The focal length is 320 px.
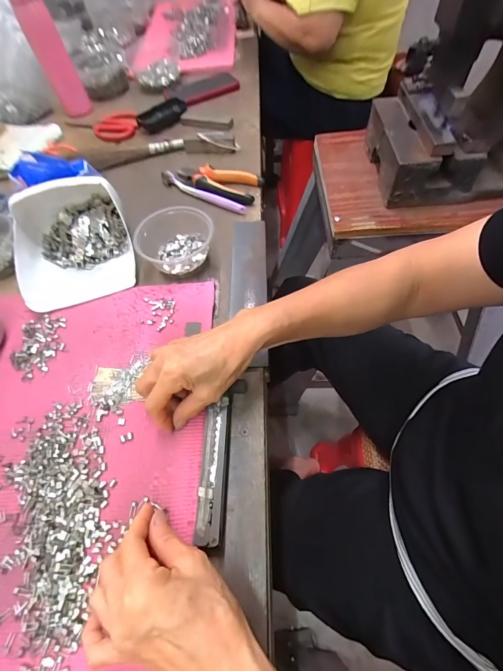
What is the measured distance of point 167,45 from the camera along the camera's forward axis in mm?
800

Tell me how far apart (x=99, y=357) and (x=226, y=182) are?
37.3 centimetres

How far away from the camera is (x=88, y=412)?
0.35 metres

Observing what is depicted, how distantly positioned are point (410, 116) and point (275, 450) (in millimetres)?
859

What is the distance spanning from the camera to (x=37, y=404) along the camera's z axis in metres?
0.36

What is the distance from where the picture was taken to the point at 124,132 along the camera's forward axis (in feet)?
2.26

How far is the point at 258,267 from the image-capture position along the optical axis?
45.5 cm

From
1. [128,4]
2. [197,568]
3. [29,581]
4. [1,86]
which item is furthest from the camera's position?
[128,4]

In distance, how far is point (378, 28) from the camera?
83.4 centimetres

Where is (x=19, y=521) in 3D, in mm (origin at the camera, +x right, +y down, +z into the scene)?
(-220, 176, 305)

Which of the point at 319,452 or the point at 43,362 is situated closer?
the point at 43,362

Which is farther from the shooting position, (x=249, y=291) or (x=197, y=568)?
(x=249, y=291)

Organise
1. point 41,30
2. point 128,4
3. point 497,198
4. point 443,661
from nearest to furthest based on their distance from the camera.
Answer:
point 443,661 < point 497,198 < point 41,30 < point 128,4

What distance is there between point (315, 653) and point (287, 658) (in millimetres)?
64

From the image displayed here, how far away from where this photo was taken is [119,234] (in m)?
0.48

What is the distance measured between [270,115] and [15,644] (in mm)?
1407

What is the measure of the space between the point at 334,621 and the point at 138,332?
45.1cm

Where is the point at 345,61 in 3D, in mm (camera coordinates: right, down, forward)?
(262, -766, 900)

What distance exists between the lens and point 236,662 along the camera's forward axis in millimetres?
198

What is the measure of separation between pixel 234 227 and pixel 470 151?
370 millimetres

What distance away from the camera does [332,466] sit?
2.821 feet

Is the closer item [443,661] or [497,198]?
[443,661]

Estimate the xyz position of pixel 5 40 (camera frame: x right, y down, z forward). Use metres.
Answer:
(-0.492, -0.589, 0.643)
